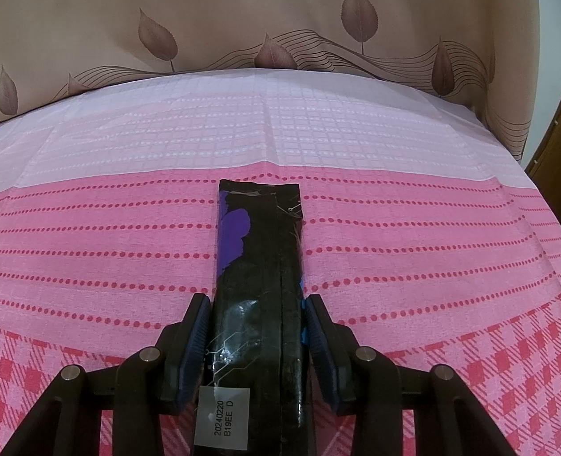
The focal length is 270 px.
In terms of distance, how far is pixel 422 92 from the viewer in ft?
1.132

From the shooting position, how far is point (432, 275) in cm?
14.1

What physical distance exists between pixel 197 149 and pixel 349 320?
163 millimetres

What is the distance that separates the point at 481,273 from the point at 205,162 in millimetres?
208

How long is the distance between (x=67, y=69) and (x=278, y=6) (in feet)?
0.984

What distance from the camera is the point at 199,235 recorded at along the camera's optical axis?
0.483 feet

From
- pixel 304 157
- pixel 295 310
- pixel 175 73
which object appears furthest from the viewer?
pixel 175 73

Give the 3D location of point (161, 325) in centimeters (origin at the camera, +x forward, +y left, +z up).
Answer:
(11.2, 5.4, -4.5)

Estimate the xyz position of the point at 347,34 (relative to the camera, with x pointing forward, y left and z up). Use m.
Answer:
(0.294, -0.096, 0.258)

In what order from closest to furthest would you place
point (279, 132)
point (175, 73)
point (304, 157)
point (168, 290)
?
point (168, 290) < point (304, 157) < point (279, 132) < point (175, 73)

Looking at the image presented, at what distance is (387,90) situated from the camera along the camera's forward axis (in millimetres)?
314

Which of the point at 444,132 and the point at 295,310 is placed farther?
the point at 444,132

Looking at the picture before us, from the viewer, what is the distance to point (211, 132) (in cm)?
21.5

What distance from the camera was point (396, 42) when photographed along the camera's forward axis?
298 millimetres

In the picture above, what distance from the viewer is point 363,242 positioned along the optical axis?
0.502ft

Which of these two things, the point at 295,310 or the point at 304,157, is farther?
the point at 304,157

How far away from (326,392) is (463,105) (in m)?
0.490

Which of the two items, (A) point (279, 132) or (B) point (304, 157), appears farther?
(A) point (279, 132)

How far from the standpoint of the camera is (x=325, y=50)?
30.7 cm

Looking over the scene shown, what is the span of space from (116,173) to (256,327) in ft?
0.534

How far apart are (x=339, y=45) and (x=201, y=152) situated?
0.852ft

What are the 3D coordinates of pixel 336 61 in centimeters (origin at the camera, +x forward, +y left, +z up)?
(32.1, -8.1, 22.7)

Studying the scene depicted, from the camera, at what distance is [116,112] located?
9.59 inches
